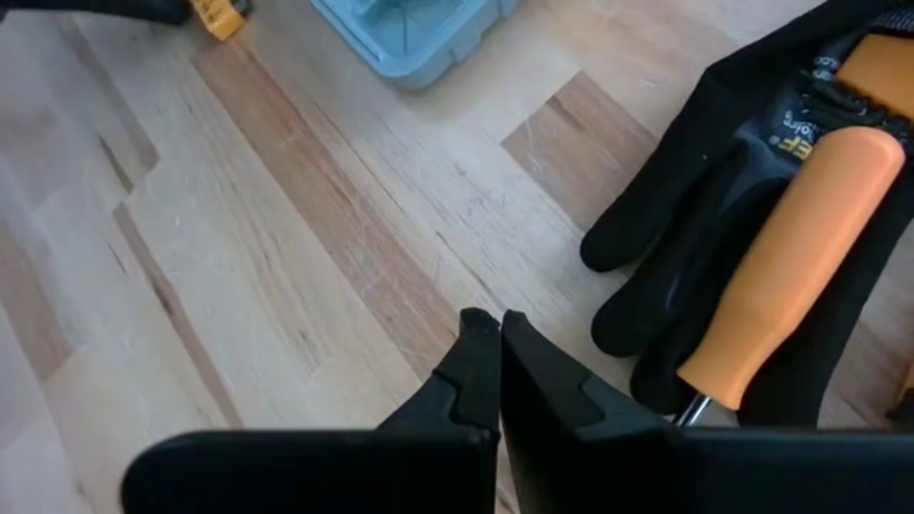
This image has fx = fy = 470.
If you had to point to where the black glove is, would you point left or right of centre?
Options: left | right
right

Is the left half of the image free of the black glove?
Options: no | yes
yes

